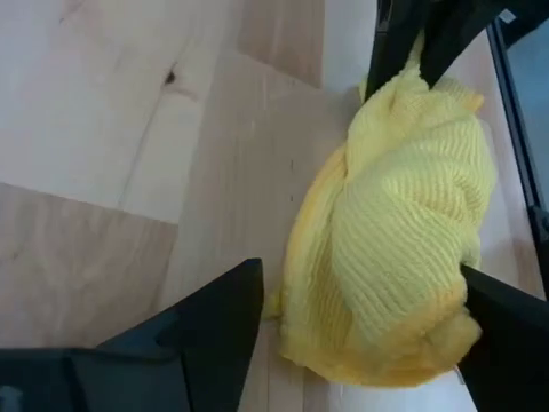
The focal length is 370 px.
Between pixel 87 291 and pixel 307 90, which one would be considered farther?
pixel 307 90

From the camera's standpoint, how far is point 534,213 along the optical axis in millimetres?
197

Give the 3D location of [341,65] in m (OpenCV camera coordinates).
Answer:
(0.031, -0.063, 0.166)

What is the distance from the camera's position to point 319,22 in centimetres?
16.7

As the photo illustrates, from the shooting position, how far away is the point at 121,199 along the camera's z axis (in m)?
0.100

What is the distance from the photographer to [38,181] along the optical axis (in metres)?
0.094

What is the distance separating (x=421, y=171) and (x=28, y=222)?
9.9cm

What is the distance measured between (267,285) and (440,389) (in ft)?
0.253

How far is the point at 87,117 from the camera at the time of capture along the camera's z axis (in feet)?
0.343

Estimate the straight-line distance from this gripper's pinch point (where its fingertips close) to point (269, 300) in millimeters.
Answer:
24

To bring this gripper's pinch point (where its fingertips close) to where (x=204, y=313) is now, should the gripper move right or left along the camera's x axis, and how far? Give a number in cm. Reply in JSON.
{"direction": "left", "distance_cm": 3.4}

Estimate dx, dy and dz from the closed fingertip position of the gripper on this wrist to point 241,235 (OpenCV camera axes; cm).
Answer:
(-3.0, -1.1, 0.6)

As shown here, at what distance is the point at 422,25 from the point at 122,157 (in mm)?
118

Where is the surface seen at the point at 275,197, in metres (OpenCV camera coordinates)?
(0.001, -0.003, 0.125)

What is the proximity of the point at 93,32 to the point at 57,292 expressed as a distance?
0.249 ft

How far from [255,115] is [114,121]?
46mm

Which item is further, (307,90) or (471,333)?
(307,90)

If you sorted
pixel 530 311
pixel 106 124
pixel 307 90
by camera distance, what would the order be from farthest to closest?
pixel 307 90
pixel 106 124
pixel 530 311

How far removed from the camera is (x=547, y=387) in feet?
0.185

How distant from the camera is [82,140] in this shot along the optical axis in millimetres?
102

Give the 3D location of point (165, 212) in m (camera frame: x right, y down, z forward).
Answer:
(-0.029, 0.002, 0.104)

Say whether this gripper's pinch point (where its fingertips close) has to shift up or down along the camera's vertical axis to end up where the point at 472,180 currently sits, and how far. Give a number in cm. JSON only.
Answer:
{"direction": "up", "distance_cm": 2.7}

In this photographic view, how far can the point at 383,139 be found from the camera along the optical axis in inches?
5.01

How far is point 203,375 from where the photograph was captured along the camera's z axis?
0.218ft

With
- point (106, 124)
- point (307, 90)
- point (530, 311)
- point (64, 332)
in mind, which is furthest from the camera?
point (307, 90)

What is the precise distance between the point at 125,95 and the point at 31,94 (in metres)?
0.022
